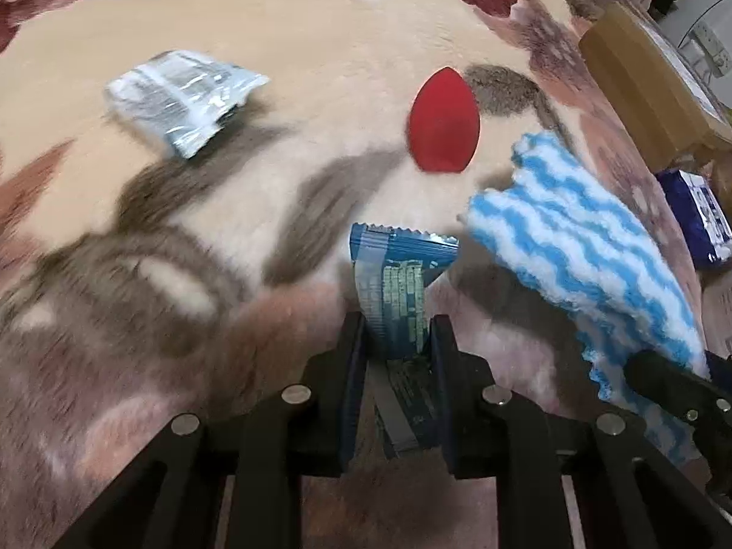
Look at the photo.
Operator: Would the red egg-shaped sponge be too wide to fit between fingers spread 2.7 centimetres apart?
A: Yes B: No
Robot: A
Operator: Direction check: does moving the red egg-shaped sponge to the white printed pouch mean going left or right in the image?
A: right B: left
Robot: B
Operator: The blue foil packet stays where it is. Does the white printed pouch need to be moved left or right to reach it?
A: right B: left
Robot: A
